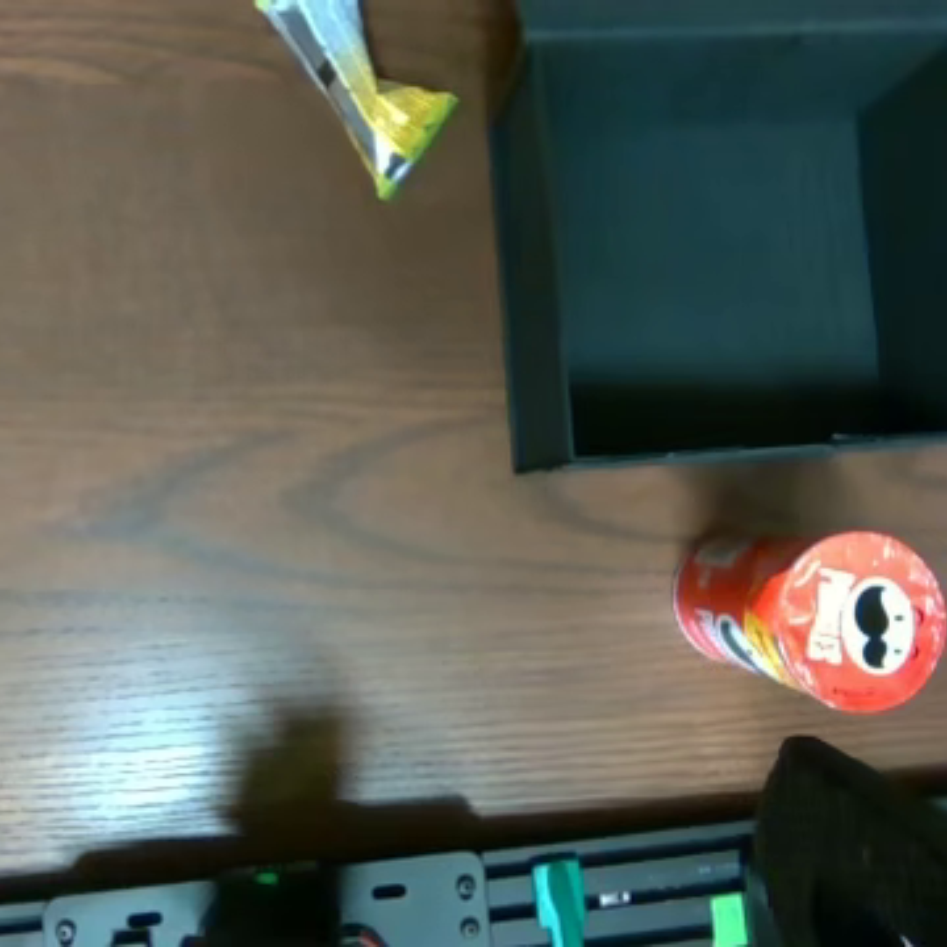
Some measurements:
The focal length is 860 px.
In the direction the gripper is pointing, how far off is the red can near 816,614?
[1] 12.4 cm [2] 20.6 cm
[2] 20.6 cm

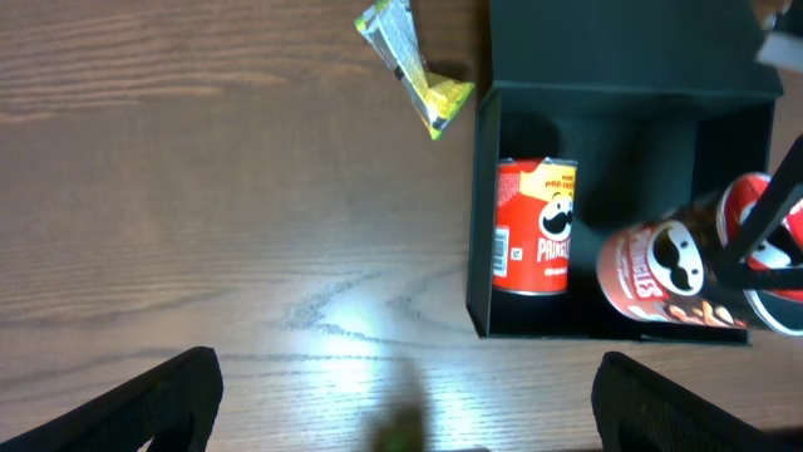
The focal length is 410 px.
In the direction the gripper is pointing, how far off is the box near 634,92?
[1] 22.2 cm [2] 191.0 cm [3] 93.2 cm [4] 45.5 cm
[1] 22.2 cm

